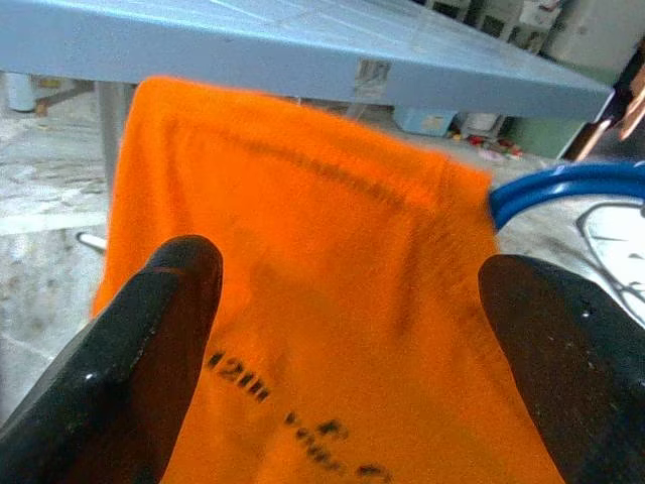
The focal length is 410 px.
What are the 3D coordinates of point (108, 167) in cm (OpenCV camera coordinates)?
(-35.3, -12.1, 65.7)

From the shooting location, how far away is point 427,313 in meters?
0.120

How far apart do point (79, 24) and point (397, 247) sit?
0.265 meters

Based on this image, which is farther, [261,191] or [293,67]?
[293,67]

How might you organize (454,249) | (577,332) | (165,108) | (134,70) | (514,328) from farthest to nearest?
1. (134,70)
2. (165,108)
3. (454,249)
4. (514,328)
5. (577,332)

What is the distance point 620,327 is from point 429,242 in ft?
0.185

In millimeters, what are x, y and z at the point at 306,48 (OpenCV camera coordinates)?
(-16, -158, 331)

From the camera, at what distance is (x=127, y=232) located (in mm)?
187

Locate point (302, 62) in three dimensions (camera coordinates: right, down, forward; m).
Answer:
(-0.020, -0.149, 0.336)

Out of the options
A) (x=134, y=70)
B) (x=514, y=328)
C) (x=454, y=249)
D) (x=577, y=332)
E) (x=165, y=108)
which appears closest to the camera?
(x=577, y=332)

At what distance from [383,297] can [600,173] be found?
0.068 metres

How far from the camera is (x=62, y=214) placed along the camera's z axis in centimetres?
111.6

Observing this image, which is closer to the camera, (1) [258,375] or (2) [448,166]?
(2) [448,166]

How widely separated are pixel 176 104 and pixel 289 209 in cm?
6.7

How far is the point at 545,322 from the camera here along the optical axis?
0.076 meters

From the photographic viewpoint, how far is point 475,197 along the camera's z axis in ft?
0.365

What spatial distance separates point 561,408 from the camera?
0.230 ft

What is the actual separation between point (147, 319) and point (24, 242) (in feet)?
3.924

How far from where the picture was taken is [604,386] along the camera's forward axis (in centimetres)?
6.0

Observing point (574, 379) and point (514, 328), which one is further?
point (514, 328)

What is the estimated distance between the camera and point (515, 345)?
0.086 m

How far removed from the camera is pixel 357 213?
12.5cm

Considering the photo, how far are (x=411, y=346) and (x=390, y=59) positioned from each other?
320 mm
